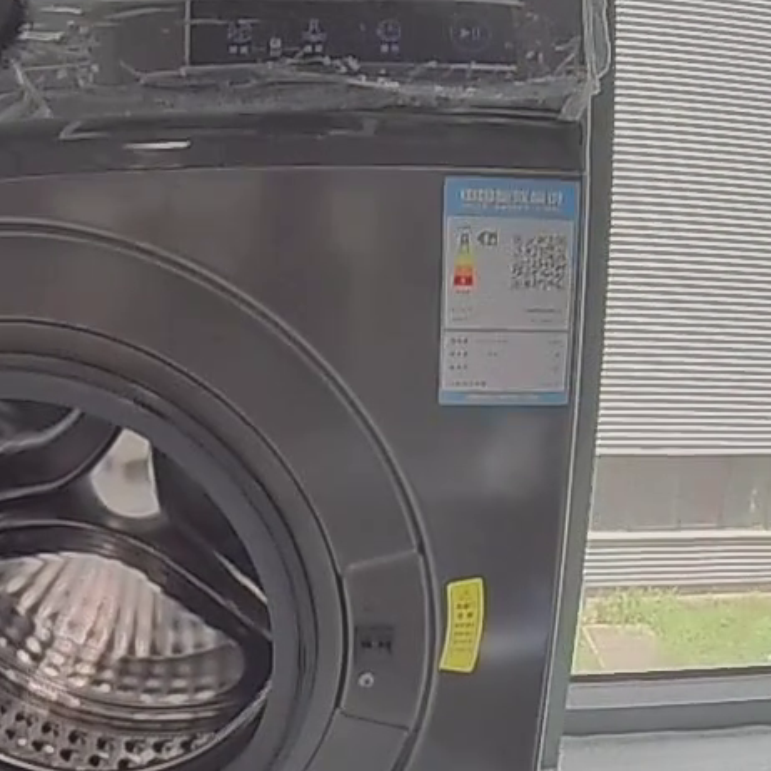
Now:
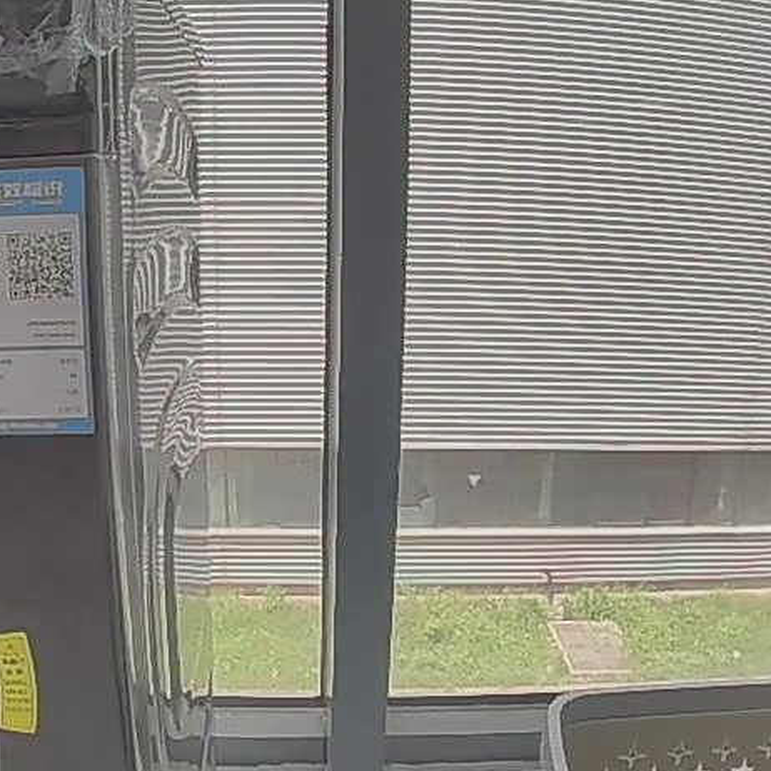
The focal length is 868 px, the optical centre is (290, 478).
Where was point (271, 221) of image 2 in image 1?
hidden
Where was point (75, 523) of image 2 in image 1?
[536, 484]
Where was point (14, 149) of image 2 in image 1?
[517, 160]
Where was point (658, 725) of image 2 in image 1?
out of view
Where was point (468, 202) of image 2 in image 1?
[640, 213]
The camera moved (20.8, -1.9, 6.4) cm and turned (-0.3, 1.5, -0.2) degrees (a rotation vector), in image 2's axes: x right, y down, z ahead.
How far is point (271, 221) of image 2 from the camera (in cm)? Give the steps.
Same point in image 1: hidden, so can't triangulate
Depth by eye ≈ 94.7 cm
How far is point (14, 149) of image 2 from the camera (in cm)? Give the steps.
Same point in image 1: (517, 160)
Lens distortion: too large to triangulate
Depth by eye ≈ 32.2 cm
